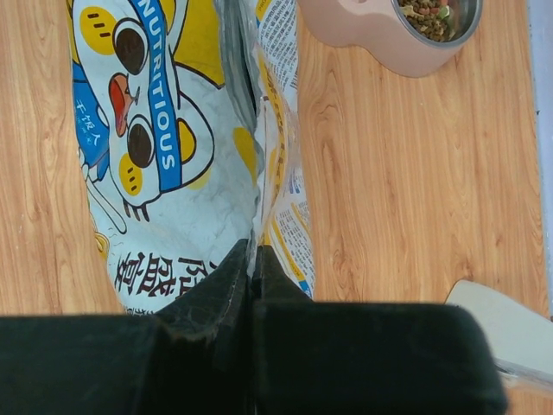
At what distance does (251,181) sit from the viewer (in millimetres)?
152

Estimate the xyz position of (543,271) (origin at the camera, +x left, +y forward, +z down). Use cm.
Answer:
(-39.8, 55.6, 9.5)

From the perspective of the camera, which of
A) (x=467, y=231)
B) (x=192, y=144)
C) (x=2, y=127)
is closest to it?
(x=192, y=144)

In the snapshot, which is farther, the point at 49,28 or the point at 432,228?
the point at 432,228

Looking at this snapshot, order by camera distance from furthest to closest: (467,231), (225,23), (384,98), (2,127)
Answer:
(467,231) > (384,98) > (2,127) > (225,23)

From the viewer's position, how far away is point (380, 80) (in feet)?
1.490

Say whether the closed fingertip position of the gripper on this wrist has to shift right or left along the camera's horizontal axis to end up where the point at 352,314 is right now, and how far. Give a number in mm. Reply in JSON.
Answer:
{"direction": "right", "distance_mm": 16}

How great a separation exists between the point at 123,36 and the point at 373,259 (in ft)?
1.204

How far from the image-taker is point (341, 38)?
42.0cm

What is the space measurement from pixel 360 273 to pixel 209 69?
349mm

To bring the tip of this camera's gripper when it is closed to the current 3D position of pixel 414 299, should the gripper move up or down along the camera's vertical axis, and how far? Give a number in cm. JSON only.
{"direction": "down", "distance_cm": 10.0}

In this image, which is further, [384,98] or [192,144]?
[384,98]

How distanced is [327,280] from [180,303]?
359 mm

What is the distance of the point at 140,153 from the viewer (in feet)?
0.612

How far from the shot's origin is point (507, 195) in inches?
20.84

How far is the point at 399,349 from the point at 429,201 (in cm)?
48.7

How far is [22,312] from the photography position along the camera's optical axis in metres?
0.326

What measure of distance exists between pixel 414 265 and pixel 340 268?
0.352ft

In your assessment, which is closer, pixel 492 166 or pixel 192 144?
pixel 192 144

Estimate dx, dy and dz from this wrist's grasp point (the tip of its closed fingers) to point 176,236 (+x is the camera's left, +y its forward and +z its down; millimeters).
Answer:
(41, 34, -3)

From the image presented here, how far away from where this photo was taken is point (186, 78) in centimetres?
16.0

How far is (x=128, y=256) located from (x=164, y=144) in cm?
7.5

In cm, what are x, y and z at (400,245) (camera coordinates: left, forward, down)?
(-15.5, 46.6, 4.7)

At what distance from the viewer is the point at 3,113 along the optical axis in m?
0.320

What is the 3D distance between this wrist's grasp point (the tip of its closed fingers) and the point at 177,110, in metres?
0.072

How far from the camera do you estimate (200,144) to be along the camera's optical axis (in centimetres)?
16.3

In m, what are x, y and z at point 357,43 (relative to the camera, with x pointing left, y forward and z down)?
(-0.095, 0.437, -0.193)
